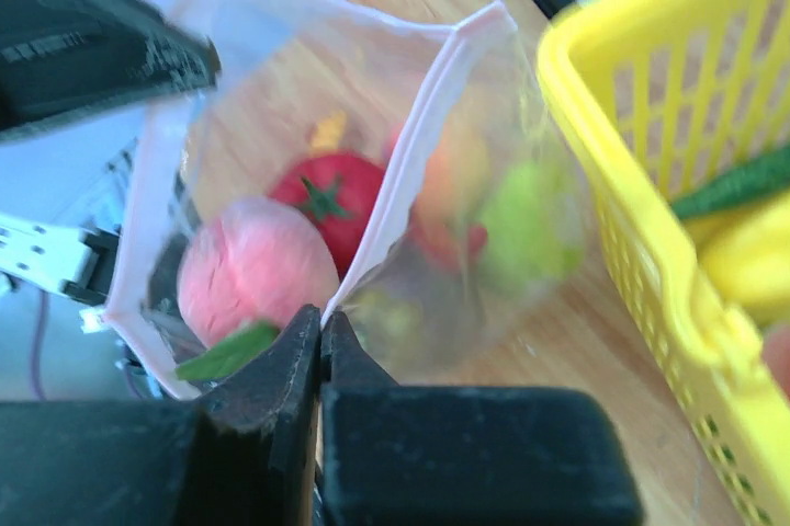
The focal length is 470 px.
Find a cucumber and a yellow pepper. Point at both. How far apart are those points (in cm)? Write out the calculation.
Cucumber: at (775, 170), depth ≈ 27.6 cm
Yellow pepper: at (755, 256), depth ≈ 29.4 cm
Gap in the image plane ≈ 5.1 cm
Depth gap = 29.4 − 27.6 = 1.8 cm
Distance = √(gap in the image plane² + depth gap²) = √(5.1² + 1.8²) = 5.4 cm
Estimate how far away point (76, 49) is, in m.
0.147
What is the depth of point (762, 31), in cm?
21.4
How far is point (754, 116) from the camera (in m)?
0.266
